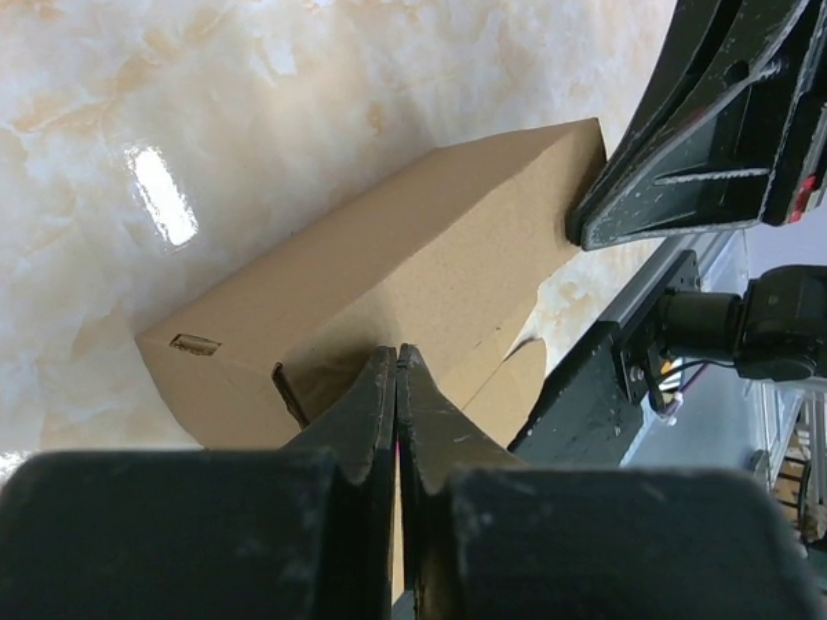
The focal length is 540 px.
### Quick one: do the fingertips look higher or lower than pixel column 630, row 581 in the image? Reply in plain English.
The fingertips are higher in the image.

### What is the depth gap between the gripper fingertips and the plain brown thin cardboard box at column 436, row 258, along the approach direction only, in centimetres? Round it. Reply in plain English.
About 3 cm, forward only.

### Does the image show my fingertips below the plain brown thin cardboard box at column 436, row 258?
Yes.

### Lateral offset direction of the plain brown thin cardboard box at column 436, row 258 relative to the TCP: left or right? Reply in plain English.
Right, I think.

